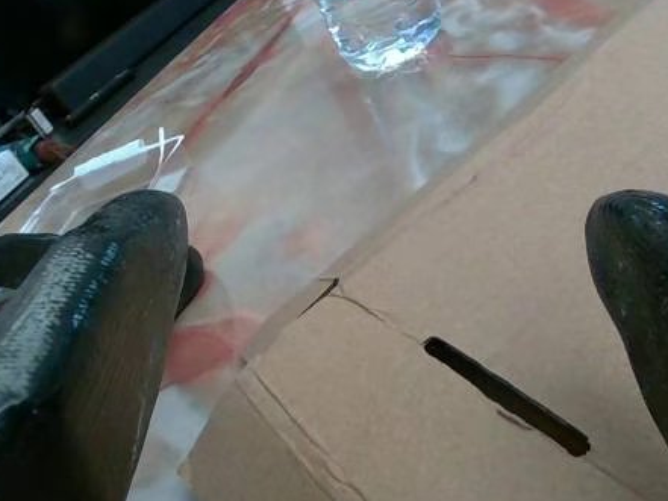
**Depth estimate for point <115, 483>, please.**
About 2.9 inches

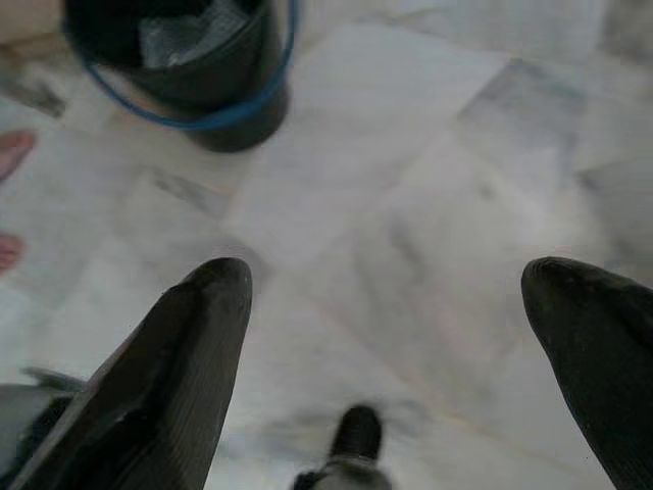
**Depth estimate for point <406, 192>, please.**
About 27.4 inches

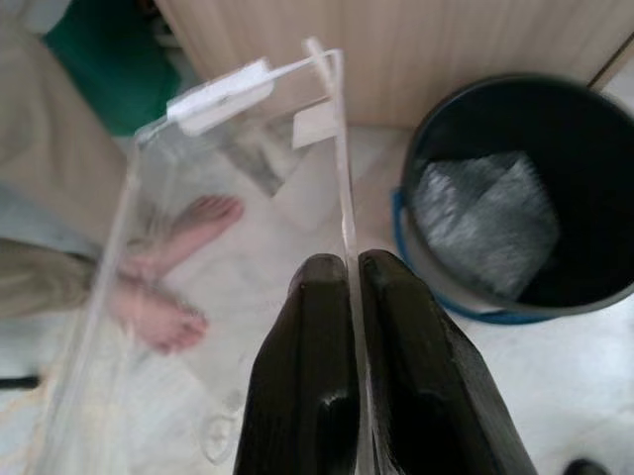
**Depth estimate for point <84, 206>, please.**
About 18.9 inches

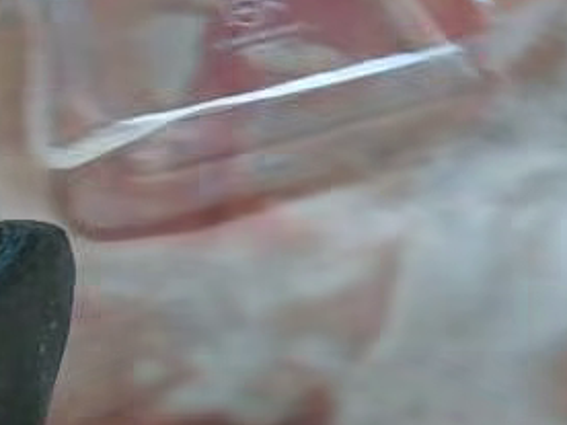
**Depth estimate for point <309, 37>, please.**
About 7.9 inches

